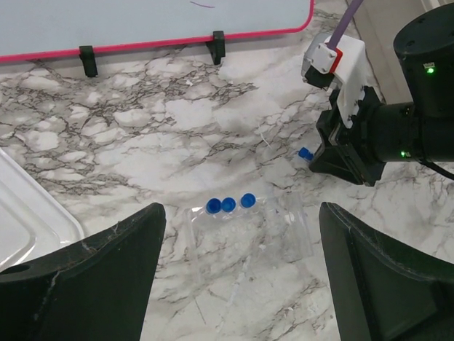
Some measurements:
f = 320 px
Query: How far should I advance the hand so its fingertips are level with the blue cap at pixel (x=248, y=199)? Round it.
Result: 3in
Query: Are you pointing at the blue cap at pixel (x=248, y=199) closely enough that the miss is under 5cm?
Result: no
